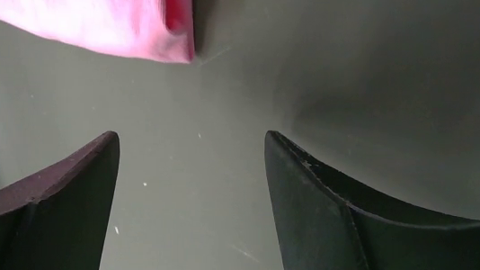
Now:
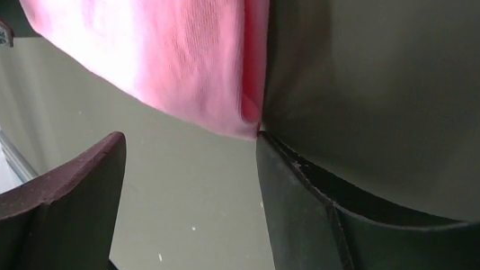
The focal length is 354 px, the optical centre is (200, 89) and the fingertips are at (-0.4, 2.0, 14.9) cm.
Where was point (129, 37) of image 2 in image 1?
out of view
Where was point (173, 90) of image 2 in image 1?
[113, 19]
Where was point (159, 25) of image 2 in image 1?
out of view
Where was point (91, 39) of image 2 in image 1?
out of view
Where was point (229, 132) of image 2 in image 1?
[162, 55]
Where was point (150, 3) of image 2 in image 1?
out of view
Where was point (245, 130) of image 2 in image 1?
[173, 41]
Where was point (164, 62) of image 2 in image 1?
out of view
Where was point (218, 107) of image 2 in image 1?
[148, 25]
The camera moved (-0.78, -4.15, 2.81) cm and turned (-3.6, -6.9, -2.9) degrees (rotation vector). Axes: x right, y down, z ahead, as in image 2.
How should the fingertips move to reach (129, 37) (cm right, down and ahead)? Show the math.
Match in image 1: out of view, so can't triangulate
Depth ≈ 14.7 cm
Right of the camera = (x - centre x) * depth / focal length = (129 - 200) * 14.7 / 354 = -2.9 cm
Down from the camera = (y - centre y) * depth / focal length = (37 - 89) * 14.7 / 354 = -2.2 cm
Offset = (right, down, depth) - fingertips = (-2.9, -2.2, 14.7) - (-0.4, 2.0, 14.9) = (-2.5, -4.2, -0.2) cm
Between the fingers? no
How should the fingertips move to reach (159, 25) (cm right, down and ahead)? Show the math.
Match in image 1: out of view, so can't triangulate
Depth ≈ 13.0 cm
Right of the camera = (x - centre x) * depth / focal length = (159 - 200) * 13.0 / 354 = -1.5 cm
Down from the camera = (y - centre y) * depth / focal length = (25 - 89) * 13.0 / 354 = -2.4 cm
Offset = (right, down, depth) - fingertips = (-1.5, -2.4, 13.0) - (-0.4, 2.0, 14.9) = (-1.1, -4.4, -1.9) cm
Between the fingers? no
